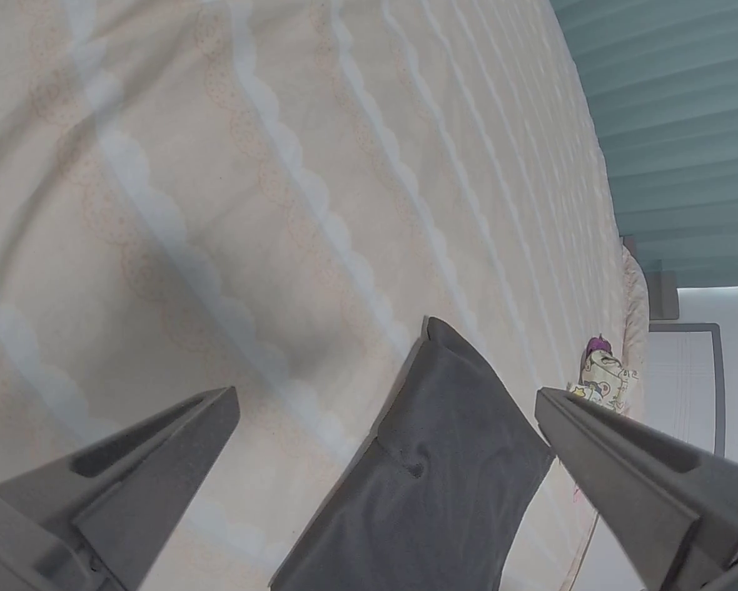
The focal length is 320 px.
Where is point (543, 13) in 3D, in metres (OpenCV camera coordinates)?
(0.467, -0.732, 0.586)

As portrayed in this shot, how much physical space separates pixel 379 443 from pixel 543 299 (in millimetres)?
340

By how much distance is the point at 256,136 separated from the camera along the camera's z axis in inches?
5.79

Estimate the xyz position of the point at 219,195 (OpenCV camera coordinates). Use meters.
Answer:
(-0.070, -0.045, 0.138)

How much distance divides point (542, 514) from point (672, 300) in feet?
5.071

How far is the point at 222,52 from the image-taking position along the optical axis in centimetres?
12.6

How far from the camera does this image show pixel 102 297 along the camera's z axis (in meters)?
0.108

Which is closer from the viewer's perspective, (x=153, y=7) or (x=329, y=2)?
(x=153, y=7)

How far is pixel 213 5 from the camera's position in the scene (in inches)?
4.38

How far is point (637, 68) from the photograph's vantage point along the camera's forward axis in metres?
0.862

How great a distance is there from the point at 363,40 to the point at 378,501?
312 mm

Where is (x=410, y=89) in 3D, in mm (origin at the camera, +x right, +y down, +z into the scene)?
(33, -163, 225)

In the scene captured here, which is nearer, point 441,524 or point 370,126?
point 370,126

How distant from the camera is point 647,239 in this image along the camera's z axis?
53.72 inches

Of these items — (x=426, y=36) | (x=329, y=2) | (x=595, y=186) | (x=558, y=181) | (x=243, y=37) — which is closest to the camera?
(x=243, y=37)

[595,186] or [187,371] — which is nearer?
[187,371]

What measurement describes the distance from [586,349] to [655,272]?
1.373 metres

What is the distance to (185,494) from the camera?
70 millimetres

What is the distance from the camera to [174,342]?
12.9 cm

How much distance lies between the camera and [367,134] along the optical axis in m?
0.197

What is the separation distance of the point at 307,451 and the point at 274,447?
0.85 inches

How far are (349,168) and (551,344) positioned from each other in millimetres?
418

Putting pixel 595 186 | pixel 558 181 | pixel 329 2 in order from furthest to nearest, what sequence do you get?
1. pixel 595 186
2. pixel 558 181
3. pixel 329 2
